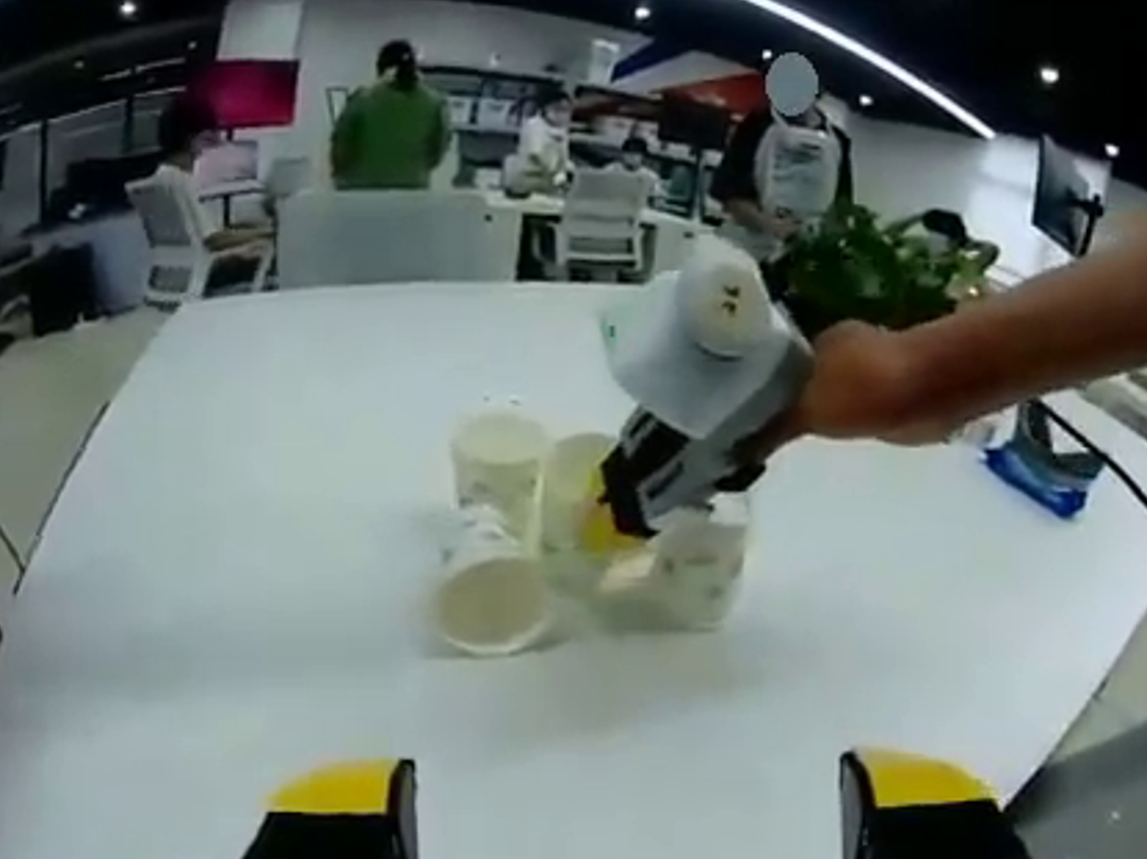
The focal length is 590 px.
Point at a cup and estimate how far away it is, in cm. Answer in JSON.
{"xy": [490, 603], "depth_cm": 34.3}
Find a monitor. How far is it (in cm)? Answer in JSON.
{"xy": [1068, 208], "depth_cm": 150.0}
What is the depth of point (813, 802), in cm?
29.4
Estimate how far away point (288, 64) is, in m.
1.719
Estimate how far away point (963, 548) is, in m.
0.562
